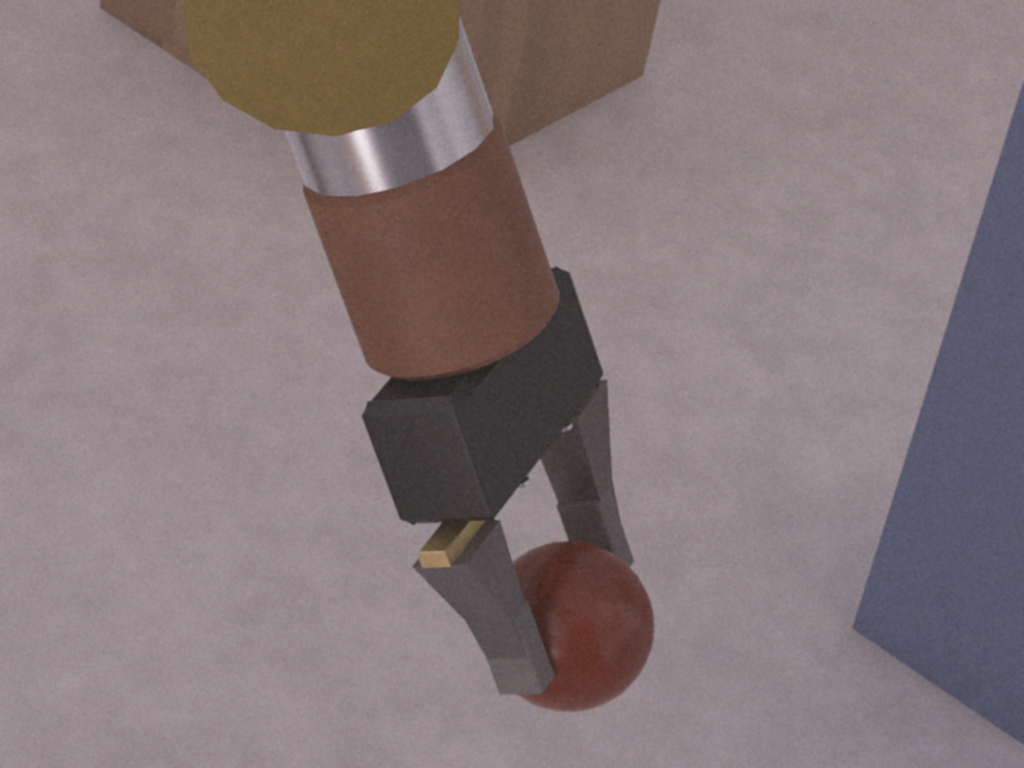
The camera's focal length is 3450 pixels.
Q1. camera to the ball seen at (x=586, y=622) distance pls
Roughly is fine.
A1. Roughly 111 centimetres

Q2. Estimate depth: the spot at (x=953, y=383). Roughly is fine.
A2. Roughly 296 centimetres

Q3. When you look at this picture and think about how far things are from the camera, which would you say is nearer, the spot at (x=404, y=109) or the spot at (x=431, y=594)?
A3. The spot at (x=404, y=109)

Q4. In this image, which is closer: the spot at (x=553, y=258) or the spot at (x=523, y=244)?
A4. The spot at (x=523, y=244)

